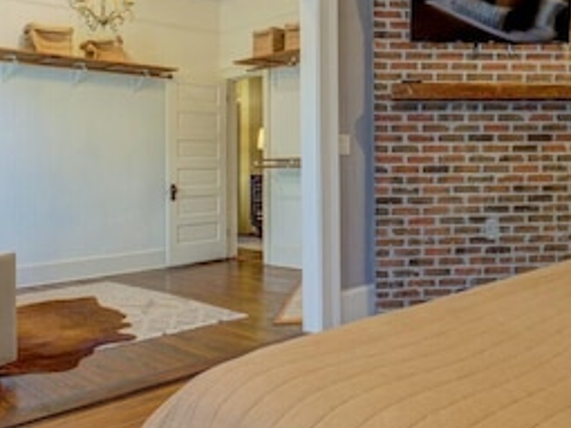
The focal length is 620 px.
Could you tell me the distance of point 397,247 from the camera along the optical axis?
370 centimetres

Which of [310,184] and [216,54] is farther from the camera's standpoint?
[216,54]

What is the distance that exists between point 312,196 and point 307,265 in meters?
0.41

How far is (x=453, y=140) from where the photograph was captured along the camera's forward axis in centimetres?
361

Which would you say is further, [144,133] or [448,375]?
[144,133]

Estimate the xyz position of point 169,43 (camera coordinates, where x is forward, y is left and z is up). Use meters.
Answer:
(6.65, 1.10, 1.73)

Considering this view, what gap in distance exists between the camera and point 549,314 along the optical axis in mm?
1268

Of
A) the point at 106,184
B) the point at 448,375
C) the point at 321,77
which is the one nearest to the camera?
the point at 448,375

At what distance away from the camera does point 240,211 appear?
8839mm

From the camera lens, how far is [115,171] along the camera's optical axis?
252 inches

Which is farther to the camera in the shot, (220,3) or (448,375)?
(220,3)

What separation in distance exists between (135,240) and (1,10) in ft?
7.44

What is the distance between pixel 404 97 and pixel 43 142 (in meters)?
3.65

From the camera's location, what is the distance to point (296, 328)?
391 centimetres

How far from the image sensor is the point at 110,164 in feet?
20.9

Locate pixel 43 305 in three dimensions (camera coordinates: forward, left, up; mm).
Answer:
(5049, 1610, -621)

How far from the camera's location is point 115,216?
252 inches

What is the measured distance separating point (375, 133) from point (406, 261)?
2.59 ft

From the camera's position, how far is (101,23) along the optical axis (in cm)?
550

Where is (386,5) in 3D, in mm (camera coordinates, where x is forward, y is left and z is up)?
(3634, -607, 1254)

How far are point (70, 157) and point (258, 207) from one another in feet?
9.22

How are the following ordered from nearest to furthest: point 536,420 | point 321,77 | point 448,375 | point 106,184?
point 536,420, point 448,375, point 321,77, point 106,184

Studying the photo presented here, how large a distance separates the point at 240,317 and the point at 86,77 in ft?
10.1
